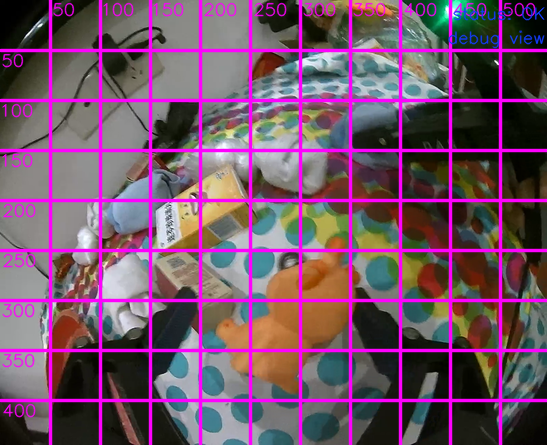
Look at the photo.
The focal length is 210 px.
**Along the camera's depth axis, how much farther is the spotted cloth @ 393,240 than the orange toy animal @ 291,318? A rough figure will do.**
4 centimetres

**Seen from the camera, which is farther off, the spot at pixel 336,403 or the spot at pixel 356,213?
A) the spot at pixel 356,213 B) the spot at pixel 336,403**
A) the spot at pixel 356,213

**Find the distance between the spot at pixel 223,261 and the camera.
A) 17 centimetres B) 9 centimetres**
A) 17 centimetres

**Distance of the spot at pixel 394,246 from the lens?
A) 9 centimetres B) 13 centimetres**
B) 13 centimetres

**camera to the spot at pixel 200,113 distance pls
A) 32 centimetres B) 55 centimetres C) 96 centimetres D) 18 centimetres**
A) 32 centimetres

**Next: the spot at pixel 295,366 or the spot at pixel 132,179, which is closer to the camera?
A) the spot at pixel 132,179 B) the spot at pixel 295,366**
B) the spot at pixel 295,366

